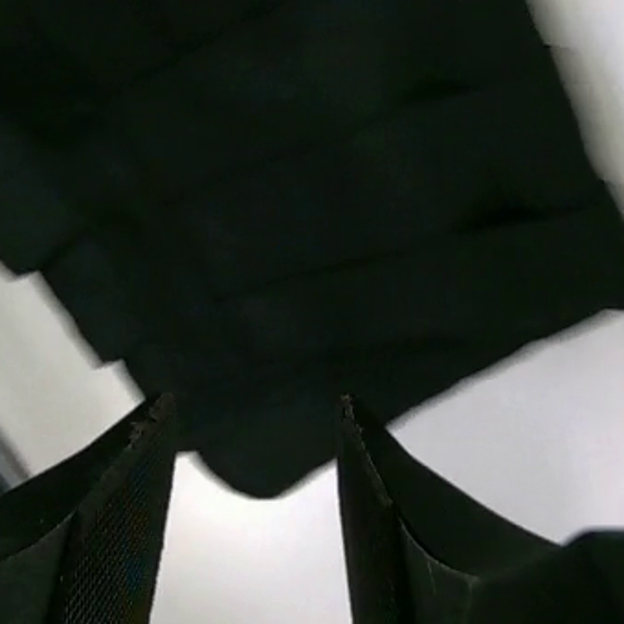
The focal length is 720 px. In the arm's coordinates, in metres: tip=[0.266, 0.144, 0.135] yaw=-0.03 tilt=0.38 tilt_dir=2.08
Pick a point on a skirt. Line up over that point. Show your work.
Skirt: pixel (285, 155)
Going straight down, the gripper lands at: (338, 196)
Gap right in the picture ≈ -0.018 m
Gap up in the picture ≈ 0.013 m
Picture right, in the arm's axes = (cos(yaw), sin(yaw)) = (cos(-0.03), sin(-0.03)) = (1.000, -0.030)
Picture up, in the arm's axes = (-sin(yaw), cos(yaw)) = (0.030, 1.000)
Move = gap right × picture right + gap up × picture up = -0.018 × (1.000, -0.030) + 0.013 × (0.030, 1.000) = (-0.018, 0.014) m
New position = tip + move = (0.266, 0.144) + (-0.018, 0.014) = (0.248, 0.158) m
Distance to move = √((-0.018)² + 0.014²) = 0.023 m
Lined up to begin with (within 0.02 m)? 0.023 ≥ 0.02, so no
